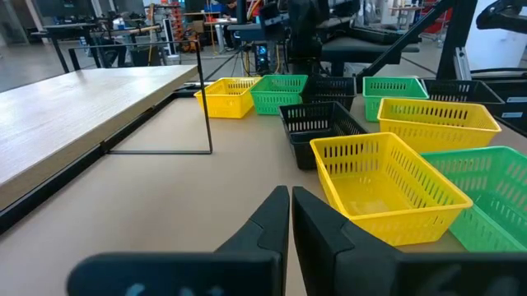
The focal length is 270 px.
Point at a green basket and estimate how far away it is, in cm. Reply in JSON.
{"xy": [278, 85], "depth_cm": 65.0}
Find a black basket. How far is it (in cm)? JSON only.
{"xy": [315, 120], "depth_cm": 48.5}
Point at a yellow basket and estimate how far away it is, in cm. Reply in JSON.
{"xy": [233, 105], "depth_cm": 54.3}
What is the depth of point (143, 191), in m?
0.334
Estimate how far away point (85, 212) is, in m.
0.311
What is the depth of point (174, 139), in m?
0.439
